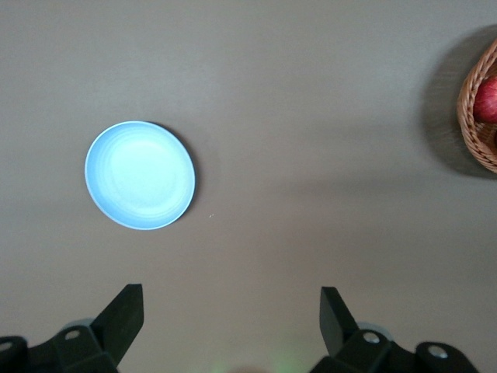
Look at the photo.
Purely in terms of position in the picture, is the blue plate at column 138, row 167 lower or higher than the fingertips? Higher.
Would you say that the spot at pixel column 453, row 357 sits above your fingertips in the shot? No.
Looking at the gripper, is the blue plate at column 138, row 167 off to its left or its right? Left.
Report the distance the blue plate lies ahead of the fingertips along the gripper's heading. 0.395 metres.
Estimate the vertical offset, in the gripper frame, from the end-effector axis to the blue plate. 0.069 metres up.
